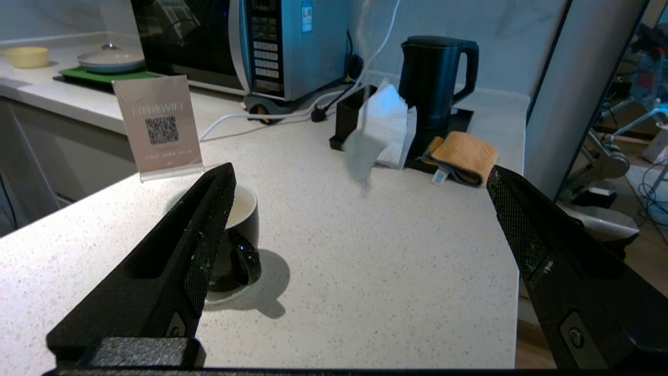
[request] Range to the WiFi sign located at (x=157, y=125)?
[reply] around 52.4 centimeters
[request] Need the closer of the orange cloth located at (x=462, y=156) and the point at (x=425, y=143) to the camera.
[reply] the orange cloth located at (x=462, y=156)
[request] Looking at this photo, what's the depth of the cup located at (x=242, y=230)?
[reply] around 33.1 centimeters
[request] the depth at the black kettle located at (x=433, y=78)?
[reply] around 71.5 centimeters
